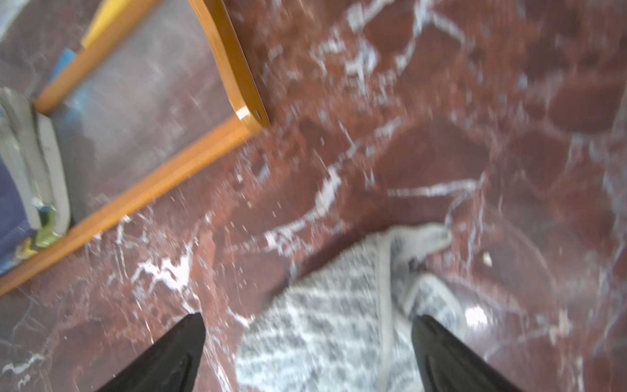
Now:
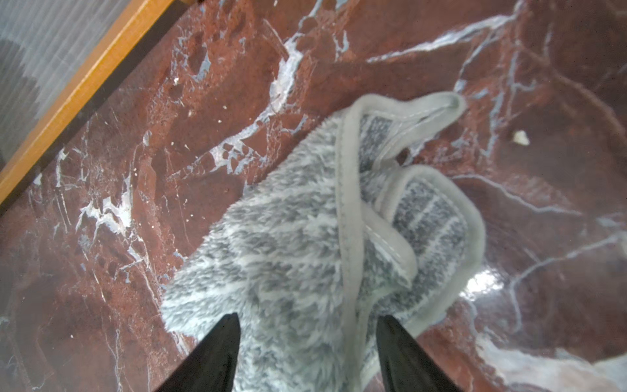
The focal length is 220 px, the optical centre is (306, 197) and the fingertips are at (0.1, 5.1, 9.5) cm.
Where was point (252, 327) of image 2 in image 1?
[315, 385]
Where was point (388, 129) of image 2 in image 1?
[403, 246]
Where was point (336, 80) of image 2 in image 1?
[365, 201]
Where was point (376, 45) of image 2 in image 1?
[393, 184]
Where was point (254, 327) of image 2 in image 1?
[317, 385]
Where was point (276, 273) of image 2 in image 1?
[334, 349]
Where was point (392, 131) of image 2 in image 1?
[405, 246]
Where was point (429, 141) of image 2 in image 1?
[429, 254]
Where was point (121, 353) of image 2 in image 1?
out of view
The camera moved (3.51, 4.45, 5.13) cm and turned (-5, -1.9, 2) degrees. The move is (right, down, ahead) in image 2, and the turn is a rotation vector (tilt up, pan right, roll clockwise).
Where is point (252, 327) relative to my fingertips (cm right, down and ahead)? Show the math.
Same point in image 1: (315, 385)
Lens distortion: small
Without the rotation = (315, 385) rotated by (5, 1.9, -2) degrees = (327, 354)
Parallax in x = 327 - 252 = 75 px
Pixels from centre = 327 - 306 = 21 px
Depth = (focal length * move right - pixels from centre * move ahead) / parallax = (220 * 3.51 - 21 * 5.13) / 75 = (772.2 - 107.73) / 75 = 664.47 / 75 = 8.9 cm
Right of the camera ≈ -2.1 cm
Down from the camera ≈ 4.9 cm
Offset = (right, down, depth) - fingertips = (-2.1, 4.9, 8.9) - (0.1, 5.1, 9.5) = (-2.2, -0.2, -0.6) cm
Between the fingers? maybe
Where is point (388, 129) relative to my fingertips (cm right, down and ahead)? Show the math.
Same point in image 1: (403, 246)
Lens distortion: small, but non-square pixels can throw off triangulation
Depth ≈ 9.9 cm
Right of the camera ≈ 3.7 cm
Down from the camera ≈ -2.8 cm
Offset = (right, down, depth) - fingertips = (3.7, -2.8, 9.9) - (0.1, 5.1, 9.5) = (3.6, -7.9, 0.4) cm
Between the fingers? no
